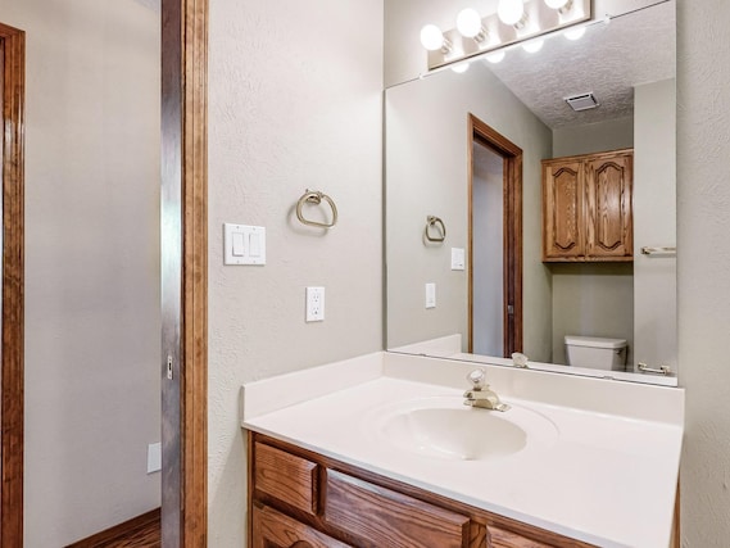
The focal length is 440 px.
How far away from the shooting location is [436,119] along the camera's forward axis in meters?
1.56

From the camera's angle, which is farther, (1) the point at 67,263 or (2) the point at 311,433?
(1) the point at 67,263

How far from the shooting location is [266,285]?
119cm

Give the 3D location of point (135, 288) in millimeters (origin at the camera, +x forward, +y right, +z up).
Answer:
(2031, -1042, -64)

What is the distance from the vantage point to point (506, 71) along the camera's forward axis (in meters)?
1.38

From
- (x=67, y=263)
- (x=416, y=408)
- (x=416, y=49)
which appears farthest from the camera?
(x=67, y=263)

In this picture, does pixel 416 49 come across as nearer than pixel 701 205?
No

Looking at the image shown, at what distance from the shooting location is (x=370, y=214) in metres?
1.54

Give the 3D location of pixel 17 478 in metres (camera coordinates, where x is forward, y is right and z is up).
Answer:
(1.67, -1.29, -0.76)

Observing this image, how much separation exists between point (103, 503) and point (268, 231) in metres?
1.56

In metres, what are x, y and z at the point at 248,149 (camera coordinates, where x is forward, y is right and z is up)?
(1.15, -0.30, 0.32)

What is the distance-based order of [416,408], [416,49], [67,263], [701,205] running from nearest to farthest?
[701,205], [416,408], [416,49], [67,263]

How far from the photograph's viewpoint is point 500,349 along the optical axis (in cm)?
140

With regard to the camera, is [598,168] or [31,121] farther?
[31,121]

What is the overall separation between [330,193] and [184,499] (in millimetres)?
898

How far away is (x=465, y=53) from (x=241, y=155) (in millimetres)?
805

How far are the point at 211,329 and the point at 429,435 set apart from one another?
651mm

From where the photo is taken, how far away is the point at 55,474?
1.78 metres

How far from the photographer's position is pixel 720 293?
3.29 feet

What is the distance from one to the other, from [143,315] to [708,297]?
6.87 feet

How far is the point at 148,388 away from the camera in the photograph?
6.78 ft

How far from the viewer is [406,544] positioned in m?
0.82

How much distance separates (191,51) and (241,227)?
0.41 meters
